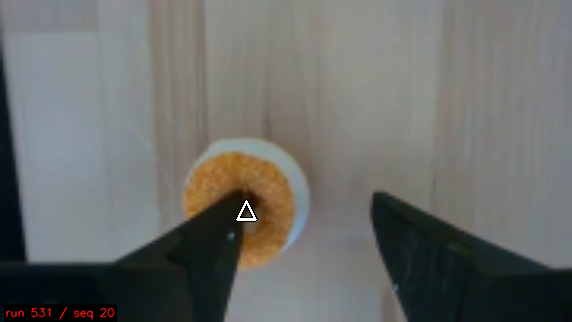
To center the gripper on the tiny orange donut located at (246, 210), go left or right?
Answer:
left
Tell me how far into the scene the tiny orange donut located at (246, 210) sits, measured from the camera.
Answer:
~9.9 centimeters
